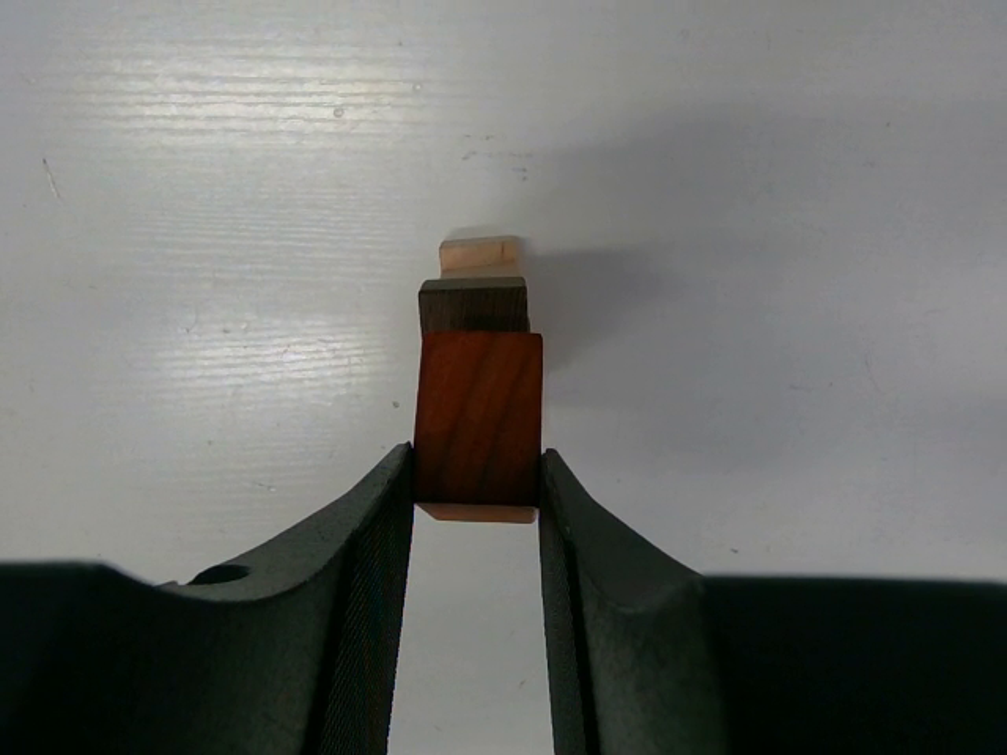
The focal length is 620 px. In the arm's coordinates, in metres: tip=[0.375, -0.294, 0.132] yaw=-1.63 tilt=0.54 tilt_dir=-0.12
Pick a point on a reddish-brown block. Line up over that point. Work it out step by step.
Reddish-brown block: at (477, 441)
Where the gripper would land: (476, 454)
Gap right in the picture ≈ 0.000 m
Gap up in the picture ≈ 0.007 m
Picture right, in the arm's axes = (cos(yaw), sin(yaw)) = (cos(-1.63), sin(-1.63)) = (-0.059, -0.998)
Picture up, in the arm's axes = (-sin(yaw), cos(yaw)) = (0.998, -0.059)
Move = gap right × picture right + gap up × picture up = 0.000 × (-0.059, -0.998) + 0.007 × (0.998, -0.059) = (0.007, 0.000) m
Target = tip + move = (0.375, -0.294) + (0.007, 0.000) = (0.382, -0.294) m
Length of the move = √(0.007² + 0.000²) = 0.007 m
Lined up before the move (within 0.02 m)? 0.007 < 0.02, so yes
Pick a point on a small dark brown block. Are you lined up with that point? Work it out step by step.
Small dark brown block: at (452, 302)
Where the gripper would land: (476, 454)
Gap right in the picture ≈ -0.007 m
Gap up in the picture ≈ 0.031 m
Picture right, in the arm's axes = (cos(yaw), sin(yaw)) = (cos(-1.63), sin(-1.63)) = (-0.059, -0.998)
Picture up, in the arm's axes = (-sin(yaw), cos(yaw)) = (0.998, -0.059)
Move = gap right × picture right + gap up × picture up = -0.007 × (-0.059, -0.998) + 0.031 × (0.998, -0.059) = (0.031, 0.005) m
Target = tip + move = (0.375, -0.294) + (0.031, 0.005) = (0.406, -0.289) m
Length of the move = √(0.031² + 0.005²) = 0.031 m
Lined up (within 0.02 m)? 0.031 ≥ 0.02, so no
